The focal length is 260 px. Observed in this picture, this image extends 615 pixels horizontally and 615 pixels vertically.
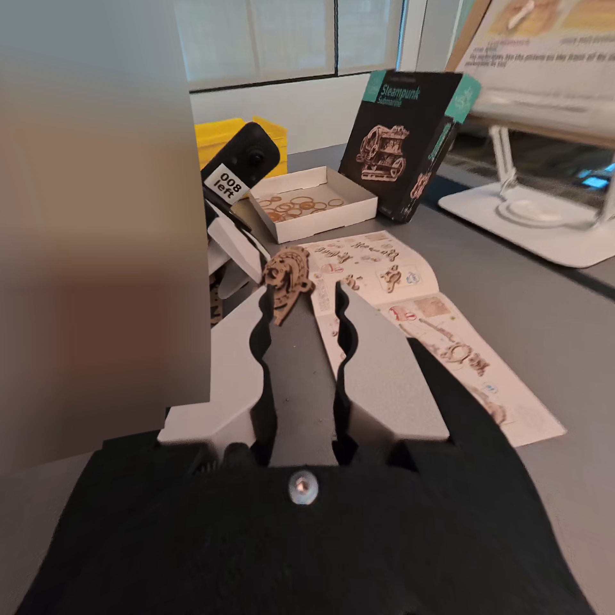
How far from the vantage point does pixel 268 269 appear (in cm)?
17.5

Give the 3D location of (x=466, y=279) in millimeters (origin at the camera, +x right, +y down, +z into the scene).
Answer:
(185, -33, 299)

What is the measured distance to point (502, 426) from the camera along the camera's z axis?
184 millimetres

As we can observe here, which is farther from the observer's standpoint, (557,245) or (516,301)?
(557,245)

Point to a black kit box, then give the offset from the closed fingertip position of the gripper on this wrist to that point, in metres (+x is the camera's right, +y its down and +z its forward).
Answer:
(399, 143), offset (0.134, -0.222, 0.217)

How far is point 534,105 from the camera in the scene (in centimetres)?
27.6

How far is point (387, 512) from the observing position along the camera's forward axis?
0.047 m

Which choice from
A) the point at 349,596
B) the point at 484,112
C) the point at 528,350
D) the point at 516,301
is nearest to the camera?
the point at 349,596

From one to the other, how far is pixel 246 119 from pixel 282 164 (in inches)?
99.41

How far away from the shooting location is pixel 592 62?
24.0cm

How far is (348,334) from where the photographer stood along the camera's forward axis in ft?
0.327

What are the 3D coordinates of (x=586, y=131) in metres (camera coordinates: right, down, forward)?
(0.260, -0.164, 0.240)

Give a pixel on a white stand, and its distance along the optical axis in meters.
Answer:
(532, 229), 0.356 meters

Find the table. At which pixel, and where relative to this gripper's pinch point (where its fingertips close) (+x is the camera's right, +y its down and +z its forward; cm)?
(299, 366), offset (-0.5, 6.6, 8.0)

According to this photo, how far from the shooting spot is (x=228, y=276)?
242 millimetres

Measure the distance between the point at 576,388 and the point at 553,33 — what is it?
0.351 m

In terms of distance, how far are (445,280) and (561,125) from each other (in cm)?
18.0

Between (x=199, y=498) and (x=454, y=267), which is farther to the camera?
(x=454, y=267)

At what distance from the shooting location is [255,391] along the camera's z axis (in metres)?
0.074

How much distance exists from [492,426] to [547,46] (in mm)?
416
